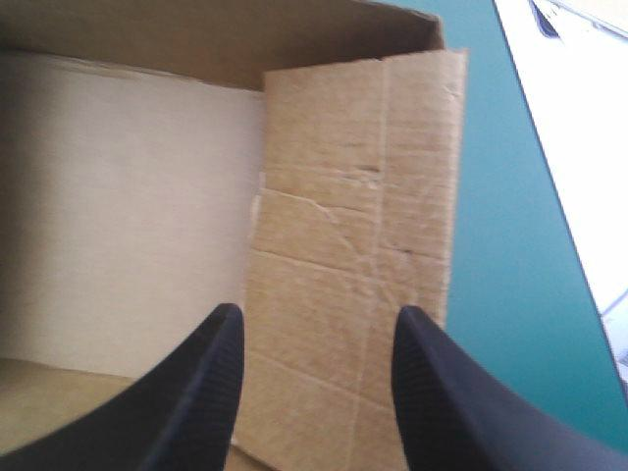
| the box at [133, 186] z-depth | 0.28 m |
| the box offset left or right of the fingertips | left: 0.10 m |
